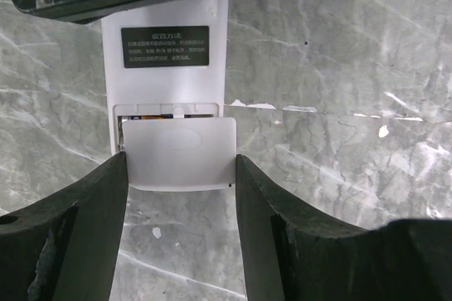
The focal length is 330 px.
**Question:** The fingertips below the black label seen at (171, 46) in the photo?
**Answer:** yes

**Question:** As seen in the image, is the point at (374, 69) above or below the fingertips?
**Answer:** above

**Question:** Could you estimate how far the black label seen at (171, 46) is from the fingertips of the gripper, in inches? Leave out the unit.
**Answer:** 2.1

